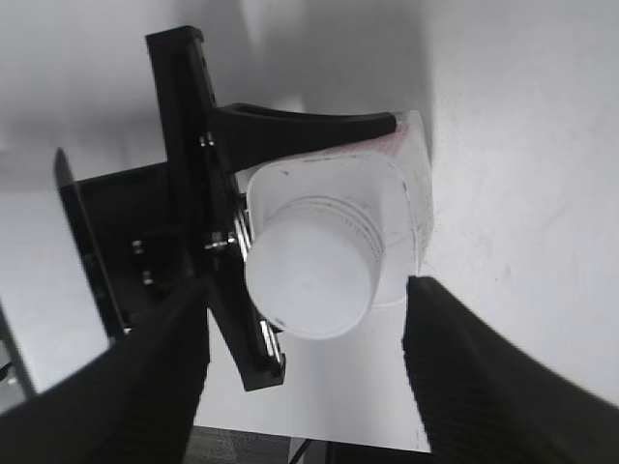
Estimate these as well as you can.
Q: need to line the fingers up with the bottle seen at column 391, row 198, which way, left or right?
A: right
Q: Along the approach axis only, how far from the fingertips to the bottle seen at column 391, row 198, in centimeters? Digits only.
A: 4.8
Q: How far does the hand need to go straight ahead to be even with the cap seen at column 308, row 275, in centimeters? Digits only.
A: 2.2
